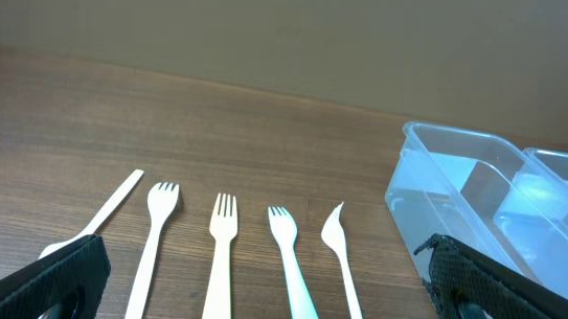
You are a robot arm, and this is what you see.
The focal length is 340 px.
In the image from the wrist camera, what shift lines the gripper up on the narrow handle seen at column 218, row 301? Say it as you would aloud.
Left by four centimetres; down by sixteen centimetres.

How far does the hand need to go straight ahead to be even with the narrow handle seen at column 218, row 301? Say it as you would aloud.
Ten centimetres.

